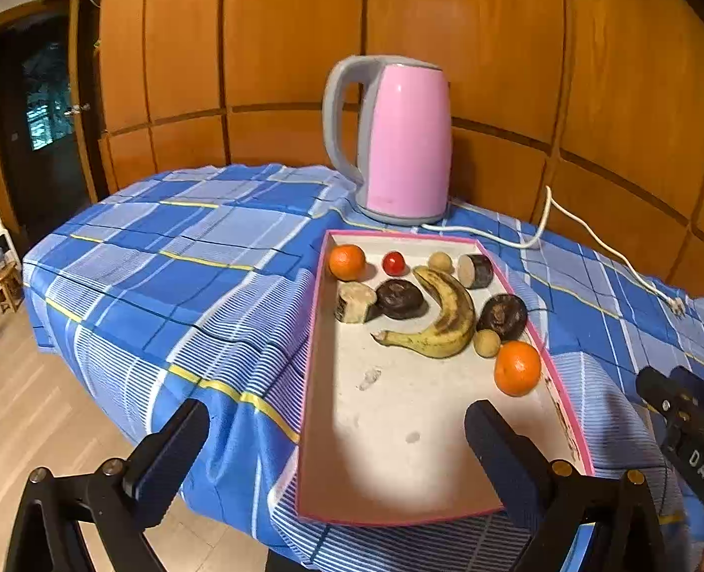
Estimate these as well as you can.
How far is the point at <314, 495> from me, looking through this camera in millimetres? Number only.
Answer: 147
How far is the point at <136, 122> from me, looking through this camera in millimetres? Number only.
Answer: 786
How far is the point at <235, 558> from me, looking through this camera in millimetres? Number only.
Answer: 517
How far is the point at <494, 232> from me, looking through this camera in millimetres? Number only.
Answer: 452
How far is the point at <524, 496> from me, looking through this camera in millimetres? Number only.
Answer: 59
